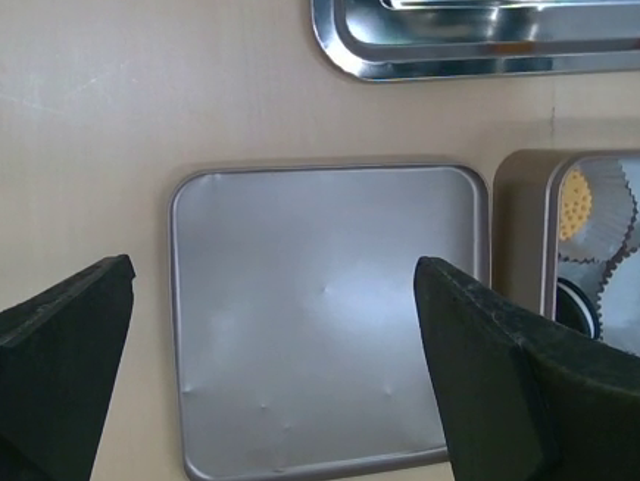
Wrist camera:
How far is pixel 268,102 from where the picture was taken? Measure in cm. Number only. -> 30.9
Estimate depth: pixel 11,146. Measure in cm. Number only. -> 28.2
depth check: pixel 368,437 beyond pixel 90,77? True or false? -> True
